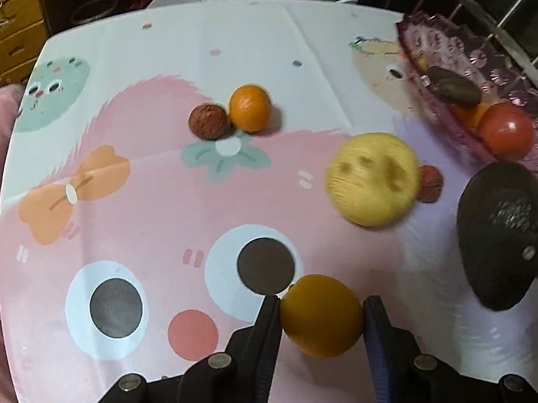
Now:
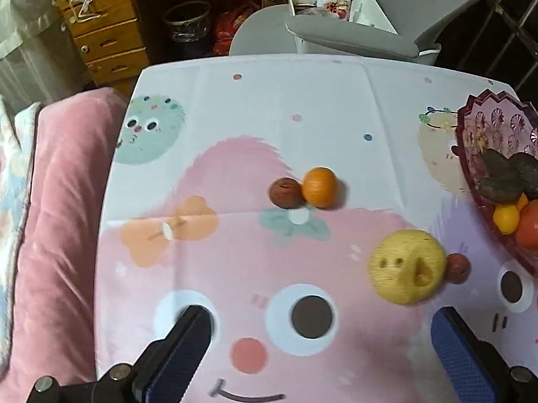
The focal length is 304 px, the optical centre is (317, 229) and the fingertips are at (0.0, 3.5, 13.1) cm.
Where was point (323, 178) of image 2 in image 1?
[253, 94]
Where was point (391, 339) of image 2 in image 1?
[370, 277]
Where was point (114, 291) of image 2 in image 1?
[17, 284]
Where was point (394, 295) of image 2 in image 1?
[368, 207]
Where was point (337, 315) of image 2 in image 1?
[296, 256]
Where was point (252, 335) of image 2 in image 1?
[191, 306]
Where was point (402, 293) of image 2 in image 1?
[379, 201]
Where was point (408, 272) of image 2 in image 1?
[379, 175]
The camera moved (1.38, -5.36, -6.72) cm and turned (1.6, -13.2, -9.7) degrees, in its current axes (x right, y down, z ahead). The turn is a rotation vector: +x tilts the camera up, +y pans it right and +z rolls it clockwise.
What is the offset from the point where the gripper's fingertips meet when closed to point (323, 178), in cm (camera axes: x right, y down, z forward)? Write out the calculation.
In image 1: (253, 94)
Lens distortion: too large to triangulate
Estimated depth ≈ 29.1 cm
Right of the camera = (x - centre x) * depth / focal length = (323 - 317) * 29.1 / 304 = 0.6 cm
Down from the camera = (y - centre y) * depth / focal length = (178 - 229) * 29.1 / 304 = -4.9 cm
From the fingertips = (right, down, depth) - fingertips = (0.6, -4.9, 29.1) - (0.0, 3.5, 13.1) = (0.6, -8.4, 16.0) cm
If I closed now, would that point be between the fingertips? no
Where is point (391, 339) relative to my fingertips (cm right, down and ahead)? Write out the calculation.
In image 1: (370, 277)
Lens distortion: too large to triangulate
Estimated depth ≈ 27.9 cm
Right of the camera ≈ 7.2 cm
Down from the camera ≈ 10.9 cm
From the fingertips = (right, down, depth) - fingertips = (7.2, 10.9, 27.9) - (0.0, 3.5, 13.1) = (7.2, 7.4, 14.8) cm
If I closed now, would that point be between the fingertips? no
